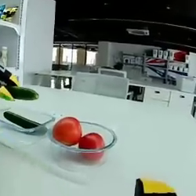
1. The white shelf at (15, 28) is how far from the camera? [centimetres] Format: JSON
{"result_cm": 114.2}
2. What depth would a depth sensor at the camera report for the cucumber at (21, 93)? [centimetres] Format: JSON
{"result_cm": 37.2}
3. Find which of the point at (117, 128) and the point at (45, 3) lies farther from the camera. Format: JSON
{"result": "point at (45, 3)"}
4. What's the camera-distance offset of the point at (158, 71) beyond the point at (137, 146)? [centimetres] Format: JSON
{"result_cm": 742.7}
